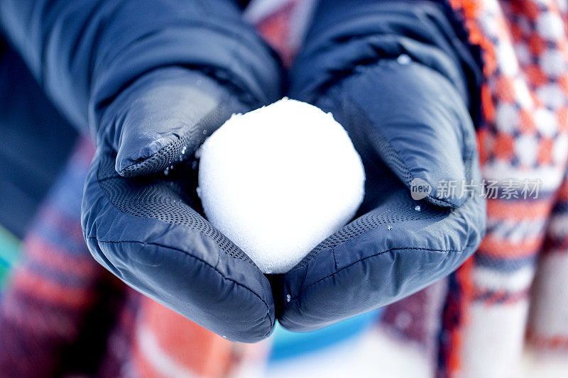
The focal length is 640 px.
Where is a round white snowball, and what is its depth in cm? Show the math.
Position in the image: (280, 181)
Edge pixels: (224, 233), (340, 125)
Size in the image = sqrt((340 - 224)^2 + (233 - 125)^2) = 158 px
Actual size: about 7.8 cm
Depth = focal length * actual size / size in the image = 640 * 7.8 / 158 = 31.6 cm
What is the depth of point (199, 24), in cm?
39.9
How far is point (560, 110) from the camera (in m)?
0.413
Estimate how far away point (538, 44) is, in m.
0.430
